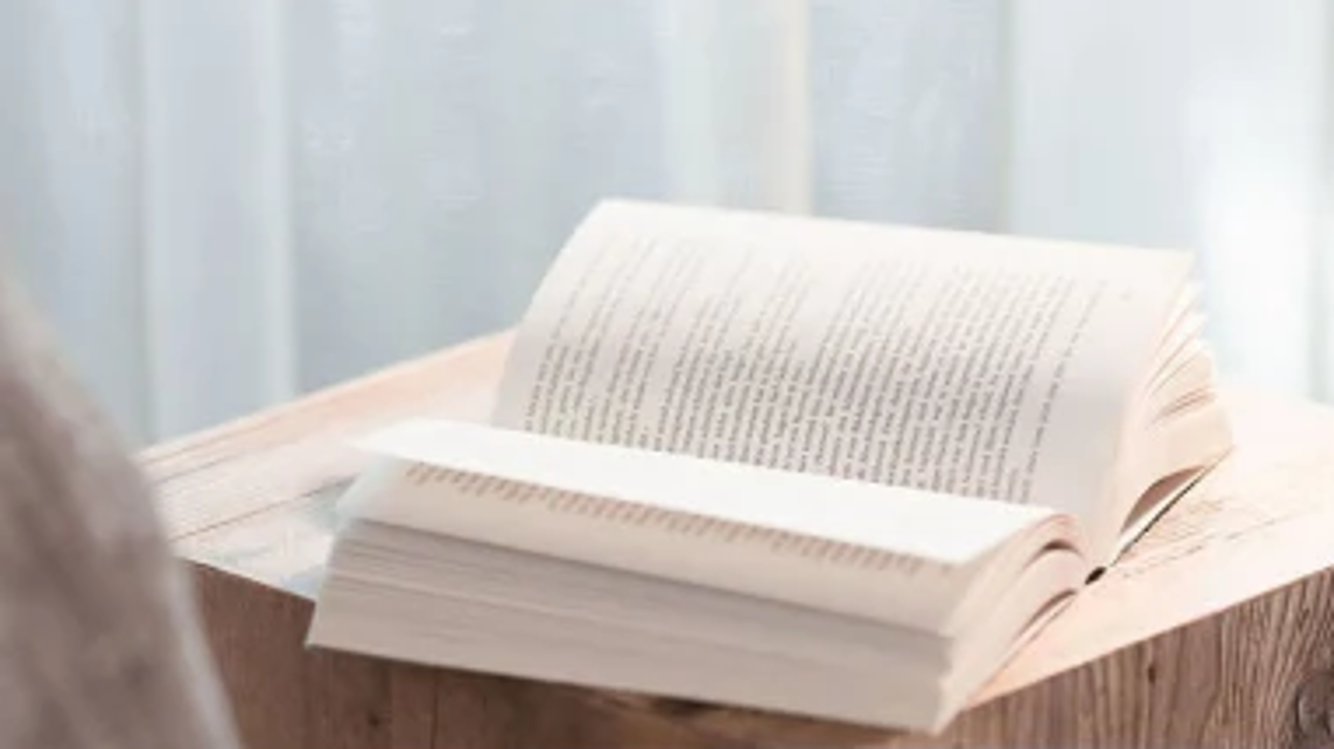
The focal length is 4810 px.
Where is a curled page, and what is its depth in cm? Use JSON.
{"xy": [849, 351], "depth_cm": 149.5}
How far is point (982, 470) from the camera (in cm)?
145.4
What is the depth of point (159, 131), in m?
1.966
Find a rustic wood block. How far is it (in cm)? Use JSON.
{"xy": [1143, 656], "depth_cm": 140.7}
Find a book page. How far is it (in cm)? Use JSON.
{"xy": [691, 519], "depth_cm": 140.0}
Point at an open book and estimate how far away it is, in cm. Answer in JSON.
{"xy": [782, 463], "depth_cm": 148.0}
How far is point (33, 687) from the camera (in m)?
1.114
